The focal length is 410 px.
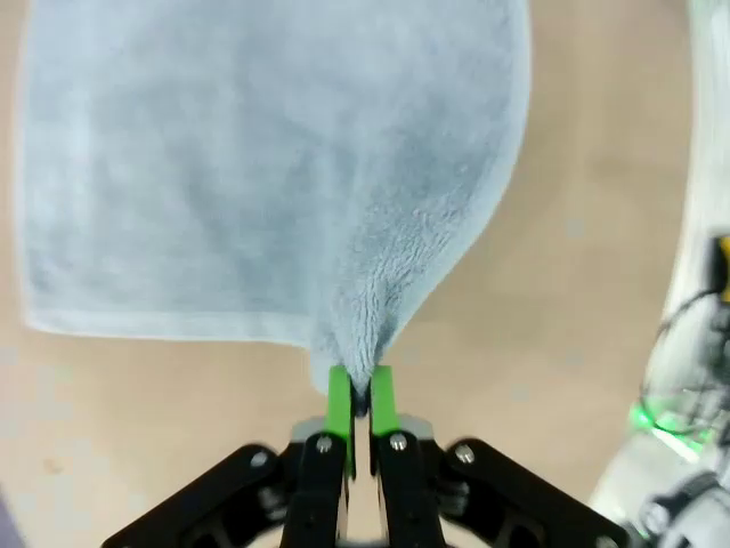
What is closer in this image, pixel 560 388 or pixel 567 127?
pixel 567 127

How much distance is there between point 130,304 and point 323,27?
0.662ft

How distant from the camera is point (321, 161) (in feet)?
0.73

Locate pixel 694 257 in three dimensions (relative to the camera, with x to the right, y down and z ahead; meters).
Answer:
(0.413, -0.029, 0.403)

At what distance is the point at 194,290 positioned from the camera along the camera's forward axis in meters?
0.23

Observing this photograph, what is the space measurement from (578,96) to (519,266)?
117 mm

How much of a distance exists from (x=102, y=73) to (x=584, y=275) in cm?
33.5

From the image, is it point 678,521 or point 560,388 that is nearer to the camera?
point 560,388

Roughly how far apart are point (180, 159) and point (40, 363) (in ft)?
0.63

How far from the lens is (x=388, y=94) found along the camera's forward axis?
20.8 centimetres

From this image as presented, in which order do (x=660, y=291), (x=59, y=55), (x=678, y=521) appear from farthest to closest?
(x=678, y=521)
(x=660, y=291)
(x=59, y=55)

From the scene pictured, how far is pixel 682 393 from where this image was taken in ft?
1.48

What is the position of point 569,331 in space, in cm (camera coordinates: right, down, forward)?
(14.1, 3.5, 26.0)

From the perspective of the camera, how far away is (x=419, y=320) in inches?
9.82

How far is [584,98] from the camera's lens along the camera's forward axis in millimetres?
220

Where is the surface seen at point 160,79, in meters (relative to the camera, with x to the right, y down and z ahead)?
(-0.118, -0.116, 0.200)

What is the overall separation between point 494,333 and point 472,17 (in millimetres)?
197

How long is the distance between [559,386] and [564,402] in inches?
0.65

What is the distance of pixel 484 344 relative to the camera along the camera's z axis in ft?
0.84

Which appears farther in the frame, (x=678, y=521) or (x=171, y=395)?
(x=678, y=521)

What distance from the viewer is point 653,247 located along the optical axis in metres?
0.25

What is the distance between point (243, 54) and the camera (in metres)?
0.20

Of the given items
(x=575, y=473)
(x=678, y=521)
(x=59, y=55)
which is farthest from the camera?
(x=678, y=521)
